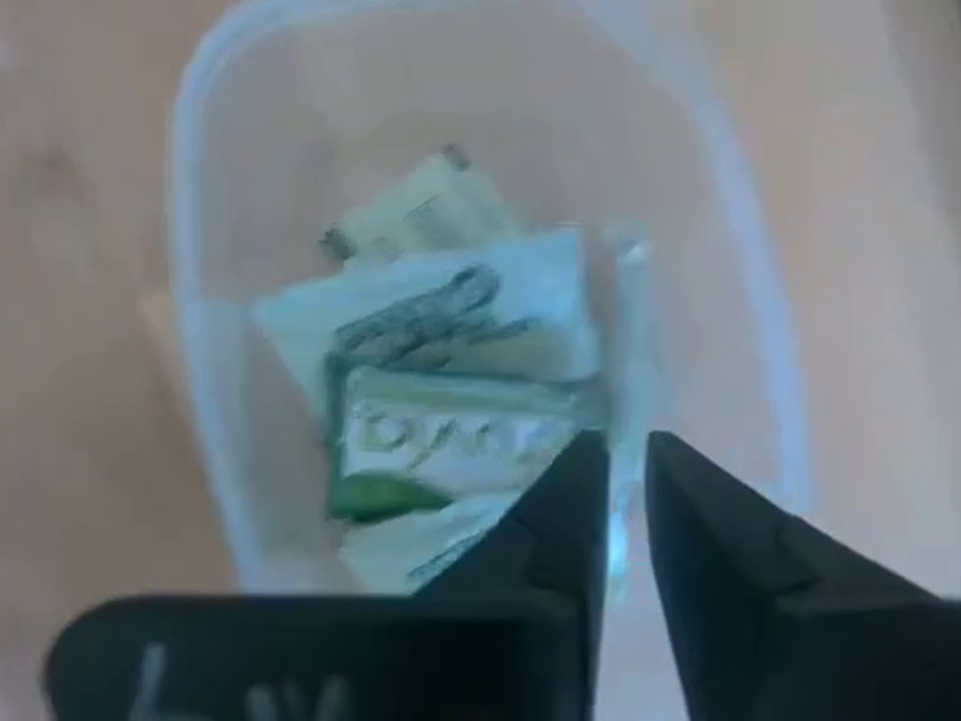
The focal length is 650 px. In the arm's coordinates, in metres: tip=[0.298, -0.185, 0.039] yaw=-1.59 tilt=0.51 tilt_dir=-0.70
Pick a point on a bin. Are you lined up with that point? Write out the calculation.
Bin: pixel (213, 419)
Spot straight below the gripper: (526, 441)
Gap right in the picture: about -0.068 m
Gap up in the picture: about 0.007 m
Picture right, in the arm's axes = (cos(yaw), sin(yaw)) = (cos(-1.59), sin(-1.59)) = (-0.019, -1.000)
Picture up, in the arm's axes = (-sin(yaw), cos(yaw)) = (1.000, -0.019)
Move = gap right * picture right + gap up * picture up = -0.068 * (-0.019, -1.000) + 0.007 * (1.000, -0.019) = (0.008, 0.068) m
Goal = tip + move = (0.298, -0.185) + (0.008, 0.068) = (0.306, -0.117) m
Length of the move = sqrt(0.008^2 + 0.068^2) = 0.068 m
Lined up (within 0.02 m)? 0.068 >= 0.02, so no
